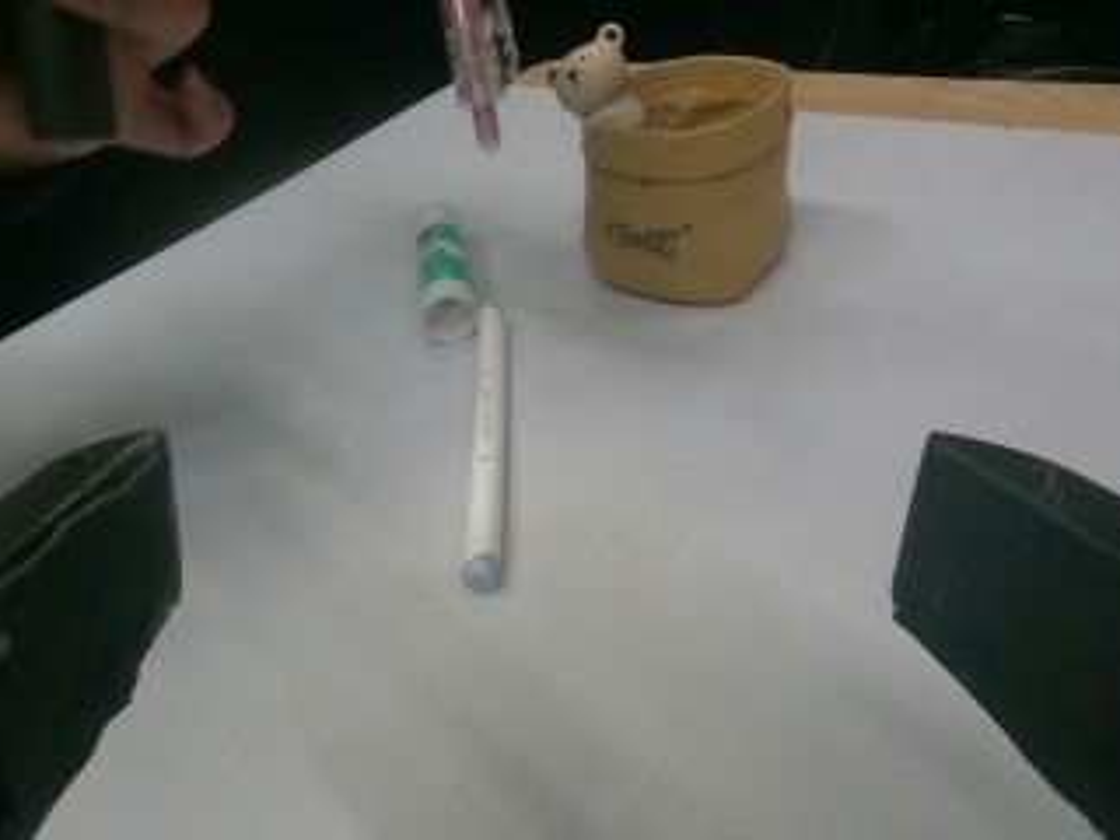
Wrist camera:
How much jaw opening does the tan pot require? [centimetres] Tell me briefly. The true width of the tan pot is 7.5 cm.
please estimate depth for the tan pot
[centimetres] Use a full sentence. The tan pot lies at roughly 27.7 cm from the camera.
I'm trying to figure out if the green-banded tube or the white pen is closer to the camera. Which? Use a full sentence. In this photo, of the green-banded tube and the white pen, the one closer to the camera is the white pen.
